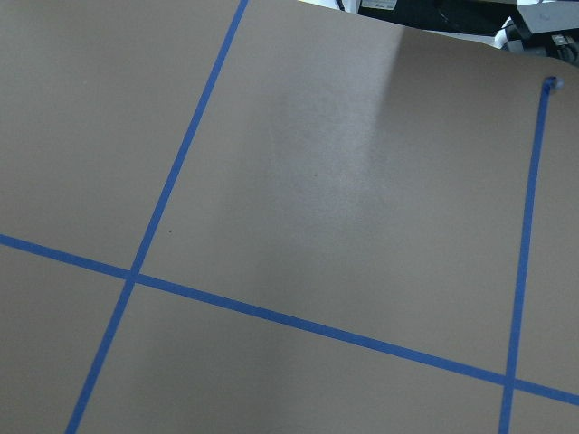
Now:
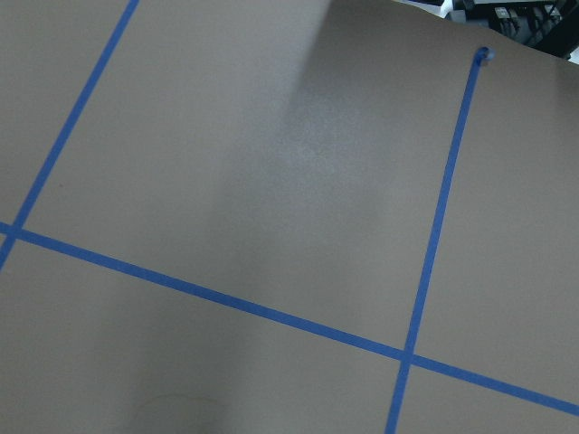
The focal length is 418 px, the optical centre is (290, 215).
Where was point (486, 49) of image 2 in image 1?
[553, 78]
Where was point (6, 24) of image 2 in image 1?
[110, 87]
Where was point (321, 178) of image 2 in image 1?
[408, 211]
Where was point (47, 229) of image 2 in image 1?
[161, 272]
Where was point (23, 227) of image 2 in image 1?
[140, 272]
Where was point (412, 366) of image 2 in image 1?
[516, 391]
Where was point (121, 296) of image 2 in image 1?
[233, 332]
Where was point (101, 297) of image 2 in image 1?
[215, 334]
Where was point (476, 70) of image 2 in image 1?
[545, 98]
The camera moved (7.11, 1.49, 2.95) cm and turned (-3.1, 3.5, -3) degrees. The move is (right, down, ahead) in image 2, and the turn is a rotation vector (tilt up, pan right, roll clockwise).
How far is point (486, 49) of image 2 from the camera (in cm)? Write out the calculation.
Match in image 1: (553, 78)
Lens distortion: small
Corrected for the turn = (553, 78) rotated by (3.1, -3.5, 3) degrees = (530, 71)
Disparity in x = 530 - 486 = 44 px
Pixels from centre = 530 - 290 = 240 px
Depth = (focal length * move right - pixels from centre * move ahead) / disparity = (418 * 7.11 - 240 * 2.95) / 44 = (2971.98 - 708) / 44 = 2263.98 / 44 = 51.5 cm
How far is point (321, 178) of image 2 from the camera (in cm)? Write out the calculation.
Match in image 1: (408, 211)
Lens distortion: small
Corrected for the turn = (408, 211) rotated by (3.1, -3.5, 3) degrees = (382, 194)
Disparity in x = 382 - 321 = 61 px
Pixels from centre = 382 - 290 = 92 px
Depth = (focal length * move right - pixels from centre * move ahead) / disparity = (418 * 7.11 - 92 * 2.95) / 61 = (2971.98 - 271.4) / 61 = 2700.58 / 61 = 44.3 cm
